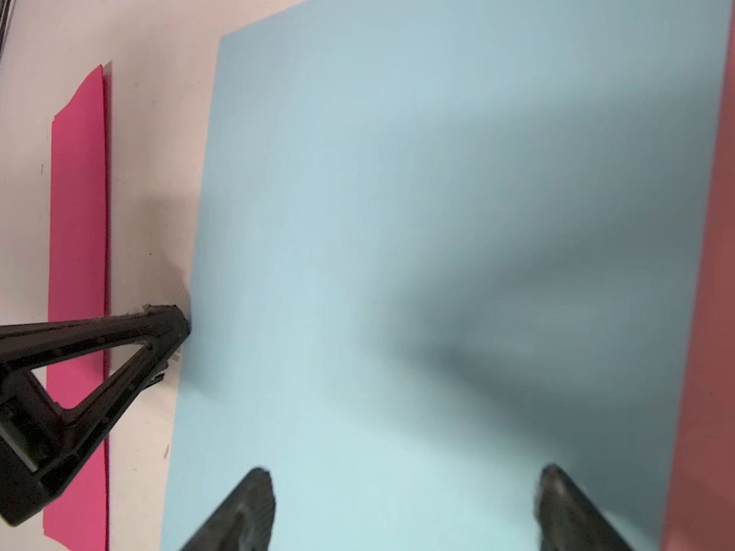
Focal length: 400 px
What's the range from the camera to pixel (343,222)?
About 15.0 cm.
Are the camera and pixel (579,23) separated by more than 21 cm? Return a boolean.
false
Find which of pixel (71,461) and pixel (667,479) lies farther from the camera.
pixel (71,461)
